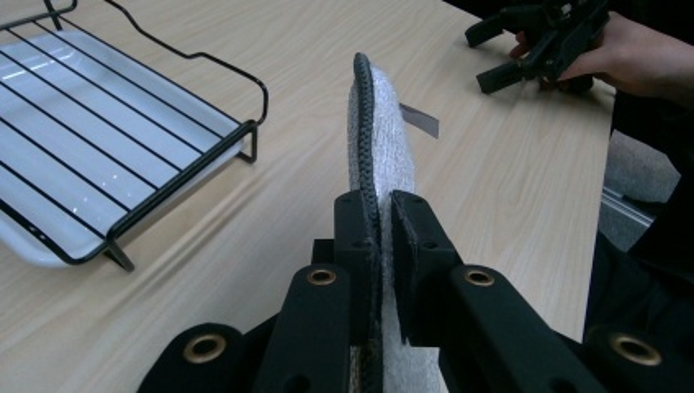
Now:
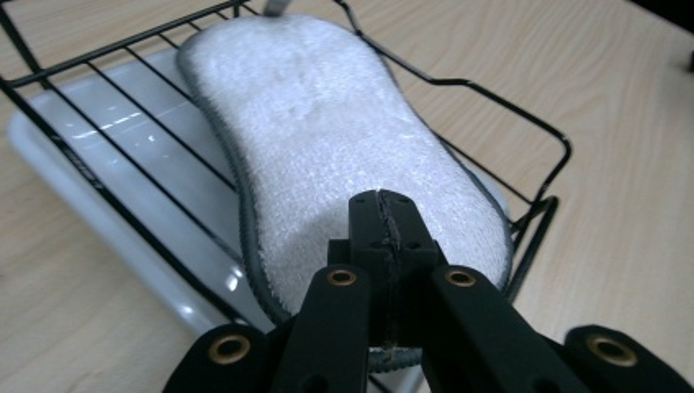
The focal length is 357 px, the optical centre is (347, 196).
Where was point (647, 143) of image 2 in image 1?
[410, 97]
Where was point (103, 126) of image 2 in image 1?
out of view
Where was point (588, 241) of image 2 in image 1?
[330, 161]
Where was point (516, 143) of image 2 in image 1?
[293, 102]
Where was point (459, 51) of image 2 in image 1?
[266, 42]
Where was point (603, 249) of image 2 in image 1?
[341, 166]
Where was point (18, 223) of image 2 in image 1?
out of view
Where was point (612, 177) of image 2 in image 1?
hidden
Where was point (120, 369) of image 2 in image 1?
out of view
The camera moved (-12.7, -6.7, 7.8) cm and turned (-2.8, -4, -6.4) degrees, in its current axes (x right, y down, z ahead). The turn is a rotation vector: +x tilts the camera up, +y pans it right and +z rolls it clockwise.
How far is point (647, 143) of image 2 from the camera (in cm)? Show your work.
In image 1: (410, 97)
Lens distortion: small
Without the rotation = (410, 97) rotated by (2.8, 4, 6.4) degrees = (449, 86)
Parallax in x = 449 - 647 = -198 px
Pixels from centre = 449 - 347 = 102 px
Depth = (focal length · move right - pixels from centre · move ahead) / parallax = (357 · (-12.7) - 102 · 7.8) / (-198) = (-4533.9 - 795.6) / (-198) = -5329.5 / (-198) = 26.9 cm
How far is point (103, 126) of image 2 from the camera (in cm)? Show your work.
In image 1: out of view, so can't triangulate
Estimated depth ≈ 15.2 cm
